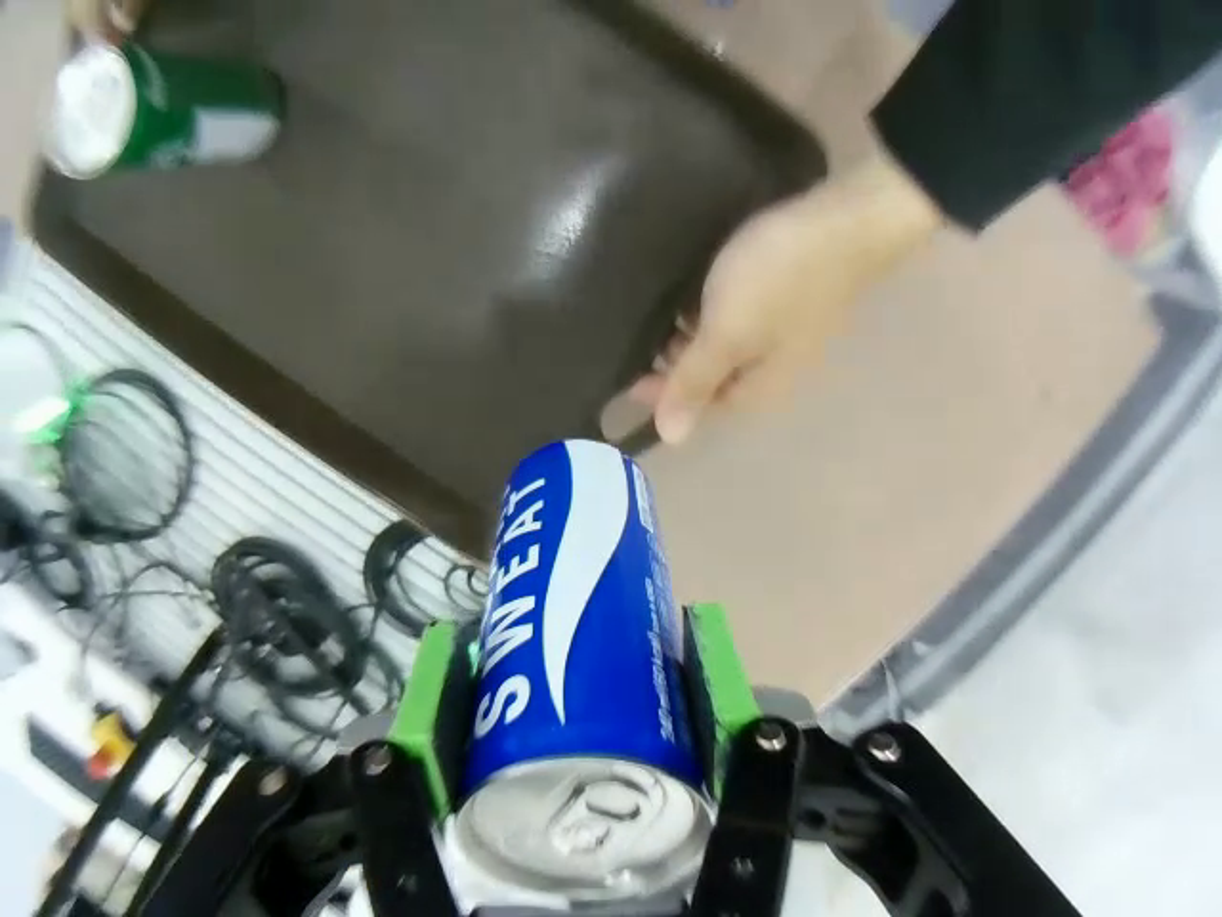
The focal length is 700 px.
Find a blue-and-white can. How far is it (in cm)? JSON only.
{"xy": [587, 807], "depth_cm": 11.1}
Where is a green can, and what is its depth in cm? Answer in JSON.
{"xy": [134, 106], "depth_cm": 18.7}
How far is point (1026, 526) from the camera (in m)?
1.619
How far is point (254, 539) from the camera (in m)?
0.792
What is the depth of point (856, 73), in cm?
45.1
